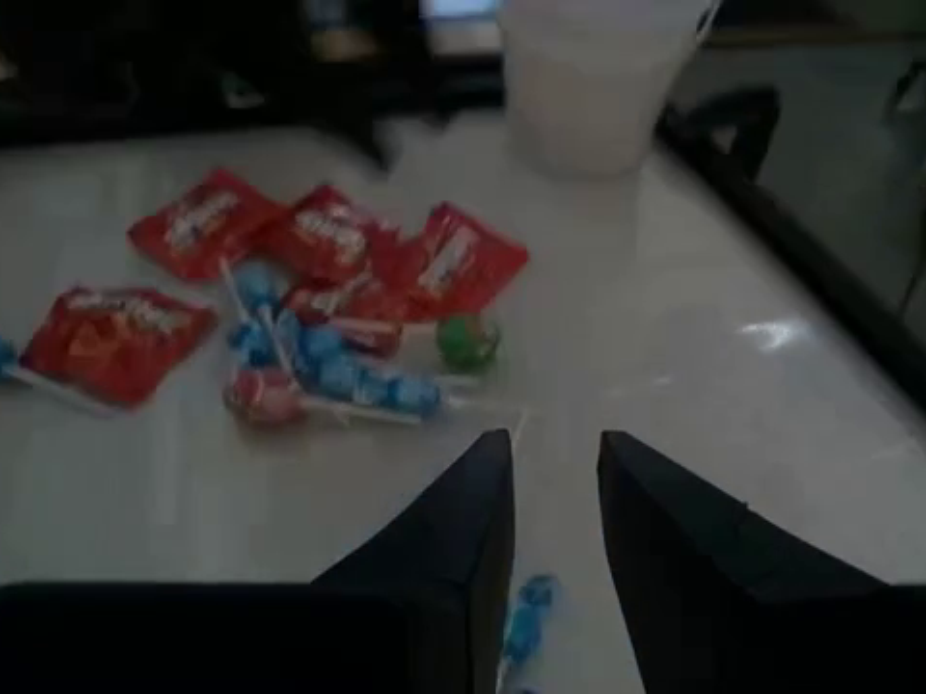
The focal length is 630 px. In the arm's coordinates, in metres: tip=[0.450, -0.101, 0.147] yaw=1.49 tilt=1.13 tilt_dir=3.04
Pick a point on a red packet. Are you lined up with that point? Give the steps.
Red packet: at (197, 234)
Where the gripper would land if it went straight down: below the picture
Offset right in the picture ≈ -0.183 m
Offset up in the picture ≈ 0.244 m
Picture right, in the arm's axes = (cos(yaw), sin(yaw)) = (cos(1.49), sin(1.49)) = (0.081, 0.997)
Picture up, in the arm's axes = (-sin(yaw), cos(yaw)) = (-0.997, 0.081)
Move = offset right × picture right + offset up × picture up = -0.183 × (0.081, 0.997) + 0.244 × (-0.997, 0.081) = (-0.258, -0.163) m
Goal = tip + move = (0.450, -0.101) + (-0.258, -0.163) = (0.192, -0.264) m
Distance to move = √((-0.258)² + (-0.163)²) = 0.305 m
Lined up (within 0.02 m)? 0.305 ≥ 0.02, so no
